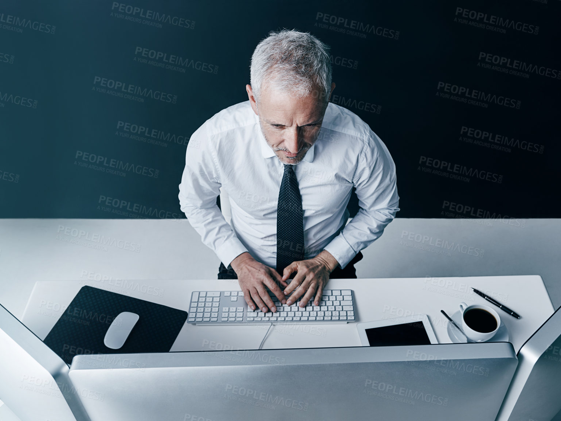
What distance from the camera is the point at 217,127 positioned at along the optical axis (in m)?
1.46

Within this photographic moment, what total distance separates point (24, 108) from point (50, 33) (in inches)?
16.6

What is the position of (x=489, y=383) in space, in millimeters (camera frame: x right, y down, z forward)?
(359, 296, 774)

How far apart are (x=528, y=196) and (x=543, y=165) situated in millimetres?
210

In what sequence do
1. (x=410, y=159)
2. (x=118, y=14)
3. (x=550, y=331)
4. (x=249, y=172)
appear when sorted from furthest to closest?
1. (x=410, y=159)
2. (x=118, y=14)
3. (x=249, y=172)
4. (x=550, y=331)

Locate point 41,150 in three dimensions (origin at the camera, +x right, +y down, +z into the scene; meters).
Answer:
(-1.26, -0.32, 2.37)

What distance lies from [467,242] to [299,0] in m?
1.64

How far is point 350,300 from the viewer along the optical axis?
132 centimetres

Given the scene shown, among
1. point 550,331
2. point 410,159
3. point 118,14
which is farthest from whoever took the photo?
point 410,159

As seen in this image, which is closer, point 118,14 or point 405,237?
point 118,14

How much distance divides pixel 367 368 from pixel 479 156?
2042mm

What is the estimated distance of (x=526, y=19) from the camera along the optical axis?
201cm

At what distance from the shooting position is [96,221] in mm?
2667

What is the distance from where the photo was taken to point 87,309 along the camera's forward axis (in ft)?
4.16

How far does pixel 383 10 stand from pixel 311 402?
1.72 m

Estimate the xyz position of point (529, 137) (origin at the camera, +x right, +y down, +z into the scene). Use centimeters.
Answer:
(132, -39, 239)

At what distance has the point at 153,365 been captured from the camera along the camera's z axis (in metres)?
0.71

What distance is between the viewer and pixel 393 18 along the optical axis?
197 centimetres

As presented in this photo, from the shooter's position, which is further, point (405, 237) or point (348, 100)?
point (405, 237)

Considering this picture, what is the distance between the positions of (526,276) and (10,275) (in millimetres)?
2474

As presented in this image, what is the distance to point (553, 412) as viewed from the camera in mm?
882

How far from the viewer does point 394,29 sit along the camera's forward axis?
200 centimetres
